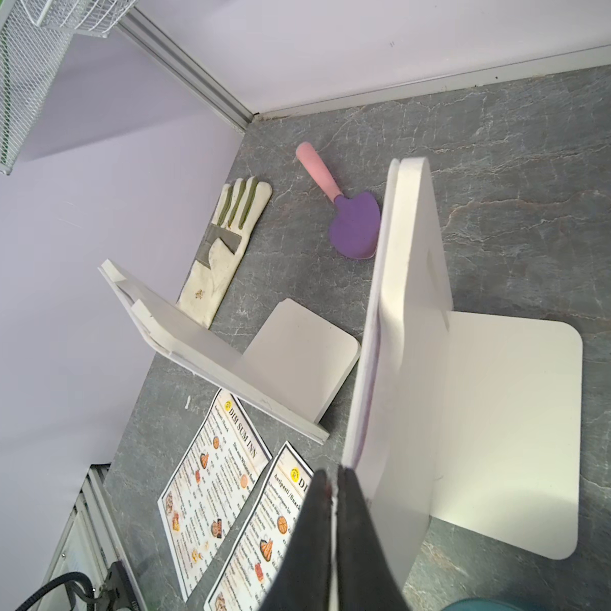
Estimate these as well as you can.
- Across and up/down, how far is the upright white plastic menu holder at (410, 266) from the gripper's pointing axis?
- 28 mm right, then 43 mm up
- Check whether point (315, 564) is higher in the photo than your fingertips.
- no
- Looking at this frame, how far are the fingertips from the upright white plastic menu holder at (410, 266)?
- 72 mm
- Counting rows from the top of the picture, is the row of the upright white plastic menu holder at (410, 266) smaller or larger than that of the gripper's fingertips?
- smaller
